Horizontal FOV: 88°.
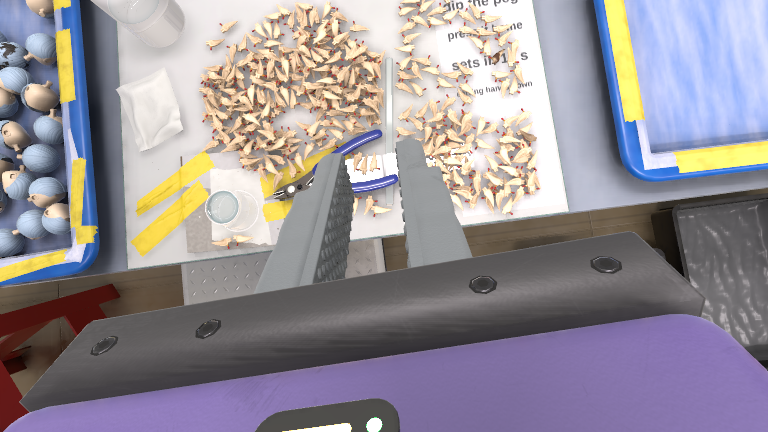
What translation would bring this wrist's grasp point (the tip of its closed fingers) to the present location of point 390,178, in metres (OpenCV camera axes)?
(0.011, -0.017, 0.221)

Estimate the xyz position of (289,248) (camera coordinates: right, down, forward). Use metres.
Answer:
(-0.027, 0.009, 0.113)

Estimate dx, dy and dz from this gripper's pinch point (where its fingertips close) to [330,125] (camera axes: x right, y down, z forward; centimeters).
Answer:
(-5.3, -7.6, 24.3)

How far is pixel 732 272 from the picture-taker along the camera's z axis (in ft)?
3.59

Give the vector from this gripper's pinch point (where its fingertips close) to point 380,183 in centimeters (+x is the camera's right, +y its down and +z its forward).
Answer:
(0.1, -1.2, 22.1)

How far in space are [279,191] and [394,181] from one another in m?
0.12

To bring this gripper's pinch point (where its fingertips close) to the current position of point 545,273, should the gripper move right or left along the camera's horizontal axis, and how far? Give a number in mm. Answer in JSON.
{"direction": "right", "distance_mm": 32}

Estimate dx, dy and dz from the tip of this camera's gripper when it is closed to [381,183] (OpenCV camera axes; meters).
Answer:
(0.002, -0.012, 0.221)

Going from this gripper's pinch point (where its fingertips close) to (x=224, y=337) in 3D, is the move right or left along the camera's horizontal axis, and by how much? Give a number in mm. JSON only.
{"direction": "left", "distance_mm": 24}

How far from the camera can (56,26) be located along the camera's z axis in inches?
16.80

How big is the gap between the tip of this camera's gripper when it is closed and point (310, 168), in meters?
0.25

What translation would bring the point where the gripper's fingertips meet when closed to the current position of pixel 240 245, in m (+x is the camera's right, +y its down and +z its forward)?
(-0.148, 0.052, 0.236)

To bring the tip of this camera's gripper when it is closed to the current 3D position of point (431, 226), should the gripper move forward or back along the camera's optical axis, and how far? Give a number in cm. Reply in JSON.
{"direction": "back", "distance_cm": 7.7}

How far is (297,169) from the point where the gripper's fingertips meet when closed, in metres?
0.26

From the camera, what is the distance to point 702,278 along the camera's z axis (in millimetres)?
1099

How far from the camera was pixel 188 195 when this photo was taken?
0.43 metres

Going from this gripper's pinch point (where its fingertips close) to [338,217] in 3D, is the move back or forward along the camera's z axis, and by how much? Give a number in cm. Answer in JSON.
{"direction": "back", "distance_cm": 4.0}

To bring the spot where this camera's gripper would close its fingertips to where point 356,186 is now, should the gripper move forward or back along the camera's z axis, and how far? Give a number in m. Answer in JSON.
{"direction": "forward", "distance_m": 0.223}
